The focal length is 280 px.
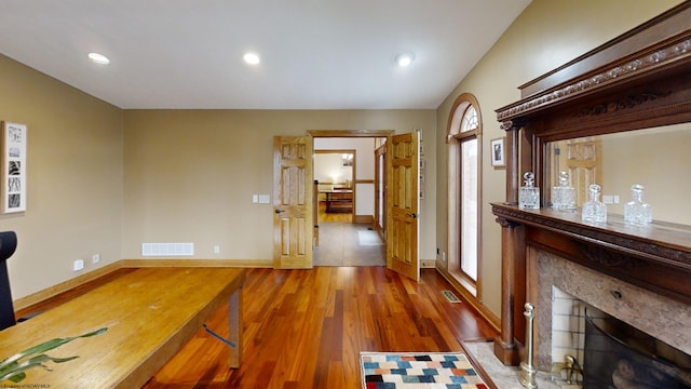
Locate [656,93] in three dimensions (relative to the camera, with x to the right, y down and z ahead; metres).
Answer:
(1.26, -0.41, 1.14)

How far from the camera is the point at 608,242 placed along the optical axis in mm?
1166

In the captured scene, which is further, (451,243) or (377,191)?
(377,191)

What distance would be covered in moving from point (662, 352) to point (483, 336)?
1.39 meters

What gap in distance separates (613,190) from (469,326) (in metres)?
1.78

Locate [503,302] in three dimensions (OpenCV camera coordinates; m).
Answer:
(1.14, 0.77, 2.03)

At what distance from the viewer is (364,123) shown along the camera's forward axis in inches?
177

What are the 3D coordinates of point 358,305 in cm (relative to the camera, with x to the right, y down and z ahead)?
(15, 123, 311)

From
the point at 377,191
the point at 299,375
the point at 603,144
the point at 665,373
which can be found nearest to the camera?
the point at 665,373

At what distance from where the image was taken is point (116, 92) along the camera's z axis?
381 cm

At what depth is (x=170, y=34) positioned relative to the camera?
2.54 meters

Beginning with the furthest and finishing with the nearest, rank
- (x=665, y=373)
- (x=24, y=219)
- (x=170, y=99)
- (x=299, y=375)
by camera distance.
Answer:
(x=170, y=99) > (x=24, y=219) > (x=299, y=375) > (x=665, y=373)

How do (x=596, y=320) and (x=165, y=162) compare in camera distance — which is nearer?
(x=596, y=320)

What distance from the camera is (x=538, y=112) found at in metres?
1.70

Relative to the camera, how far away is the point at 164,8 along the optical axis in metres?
2.21

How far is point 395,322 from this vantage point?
8.97 feet

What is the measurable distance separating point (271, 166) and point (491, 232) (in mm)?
3257

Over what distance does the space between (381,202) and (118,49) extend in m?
5.54

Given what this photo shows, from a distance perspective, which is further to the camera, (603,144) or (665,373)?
(603,144)

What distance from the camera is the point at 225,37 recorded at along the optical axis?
2.57 m

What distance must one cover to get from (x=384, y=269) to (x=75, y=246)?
423 centimetres

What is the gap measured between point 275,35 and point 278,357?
2725mm

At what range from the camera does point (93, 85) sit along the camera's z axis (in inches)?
141
